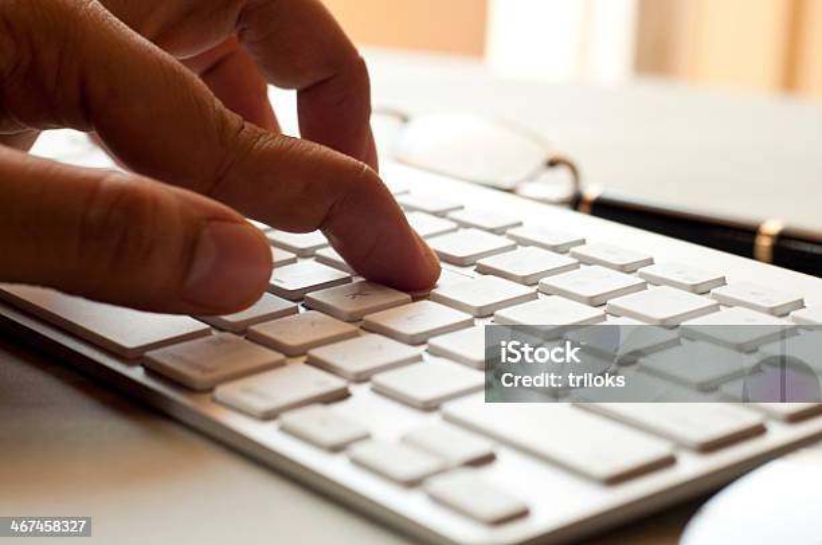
Input: What's the range from the camera to the key cap at (564, 436)?
Output: ~0.290 metres.
